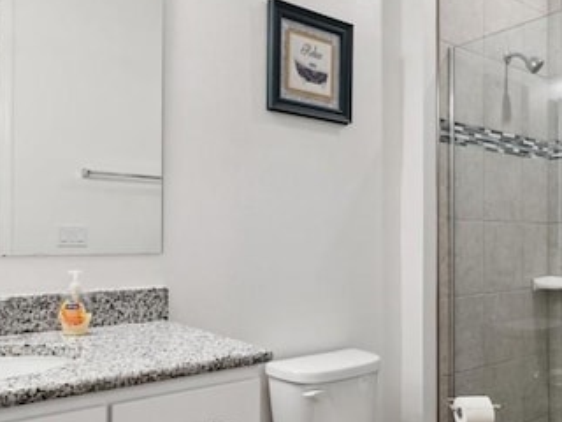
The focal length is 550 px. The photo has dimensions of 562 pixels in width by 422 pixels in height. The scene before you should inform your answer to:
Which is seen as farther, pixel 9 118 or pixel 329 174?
pixel 329 174

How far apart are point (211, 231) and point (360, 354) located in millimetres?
681

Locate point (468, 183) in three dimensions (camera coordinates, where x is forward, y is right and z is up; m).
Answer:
(2.24, 0.76, 0.11)

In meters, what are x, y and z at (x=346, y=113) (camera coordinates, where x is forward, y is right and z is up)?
(2.03, 0.24, 0.35)

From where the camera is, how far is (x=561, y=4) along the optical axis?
2.73m

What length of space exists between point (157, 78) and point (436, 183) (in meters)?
1.16

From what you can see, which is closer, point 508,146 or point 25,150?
point 25,150

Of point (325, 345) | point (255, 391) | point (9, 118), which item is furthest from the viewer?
point (325, 345)

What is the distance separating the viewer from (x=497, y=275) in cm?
225

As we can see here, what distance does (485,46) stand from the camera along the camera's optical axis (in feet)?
7.58

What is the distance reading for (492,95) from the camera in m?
2.29

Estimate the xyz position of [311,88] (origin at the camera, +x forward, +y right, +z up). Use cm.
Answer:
(194, 11, 42)

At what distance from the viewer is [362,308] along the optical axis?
2096 millimetres

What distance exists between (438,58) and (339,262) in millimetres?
919

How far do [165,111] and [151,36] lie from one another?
214mm

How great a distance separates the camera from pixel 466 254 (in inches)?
87.6

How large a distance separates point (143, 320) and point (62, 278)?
9.7 inches

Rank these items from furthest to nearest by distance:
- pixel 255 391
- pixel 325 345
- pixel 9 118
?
pixel 325 345
pixel 9 118
pixel 255 391

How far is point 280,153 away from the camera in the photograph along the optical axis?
6.15 ft

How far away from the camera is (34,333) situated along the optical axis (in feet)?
4.48

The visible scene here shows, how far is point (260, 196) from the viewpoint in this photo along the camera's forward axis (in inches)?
71.7

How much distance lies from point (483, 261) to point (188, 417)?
61.8 inches

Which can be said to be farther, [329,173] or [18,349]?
[329,173]
